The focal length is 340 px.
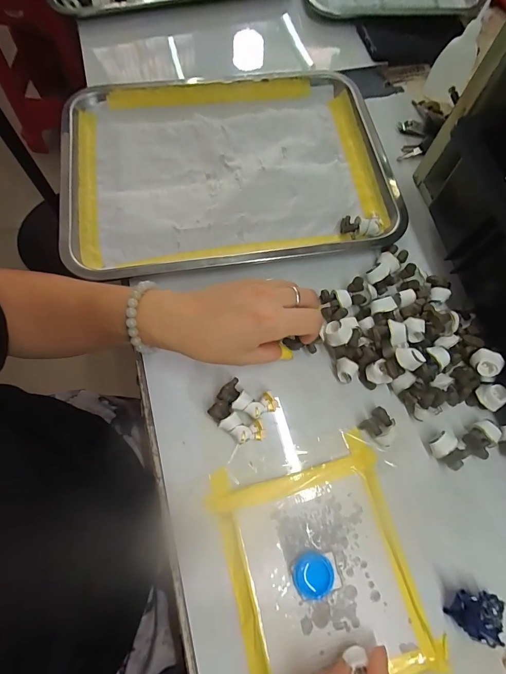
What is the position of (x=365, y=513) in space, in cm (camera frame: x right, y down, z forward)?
(9.1, 14.2, 27.4)

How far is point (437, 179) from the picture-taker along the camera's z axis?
37.4 centimetres

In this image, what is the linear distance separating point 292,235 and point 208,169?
0.126 m

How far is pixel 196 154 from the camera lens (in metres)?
0.396

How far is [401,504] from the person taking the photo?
0.281 metres

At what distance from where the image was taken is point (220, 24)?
1.751ft

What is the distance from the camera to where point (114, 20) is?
1.633ft

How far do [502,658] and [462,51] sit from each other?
61.2cm

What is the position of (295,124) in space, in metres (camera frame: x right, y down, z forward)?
(0.053, -0.261, 0.419)

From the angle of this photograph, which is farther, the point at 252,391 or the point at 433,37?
the point at 433,37

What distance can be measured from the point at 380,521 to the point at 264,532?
0.095 meters

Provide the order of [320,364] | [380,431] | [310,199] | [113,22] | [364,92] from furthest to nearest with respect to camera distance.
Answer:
[113,22] → [364,92] → [310,199] → [320,364] → [380,431]

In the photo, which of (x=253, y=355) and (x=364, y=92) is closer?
(x=253, y=355)

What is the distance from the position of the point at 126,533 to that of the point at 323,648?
0.247m

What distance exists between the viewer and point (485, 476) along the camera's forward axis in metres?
0.288

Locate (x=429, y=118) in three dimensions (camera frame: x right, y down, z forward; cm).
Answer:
(22.2, -27.6, 43.0)

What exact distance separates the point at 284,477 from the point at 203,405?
91mm

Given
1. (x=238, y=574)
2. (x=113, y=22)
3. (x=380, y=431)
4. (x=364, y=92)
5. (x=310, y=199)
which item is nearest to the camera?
(x=238, y=574)

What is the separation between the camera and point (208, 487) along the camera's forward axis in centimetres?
27.9

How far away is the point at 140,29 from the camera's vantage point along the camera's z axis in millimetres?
496

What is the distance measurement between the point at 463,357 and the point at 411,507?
13.5cm

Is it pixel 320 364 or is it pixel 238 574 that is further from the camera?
pixel 320 364

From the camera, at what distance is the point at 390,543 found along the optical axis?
0.885ft
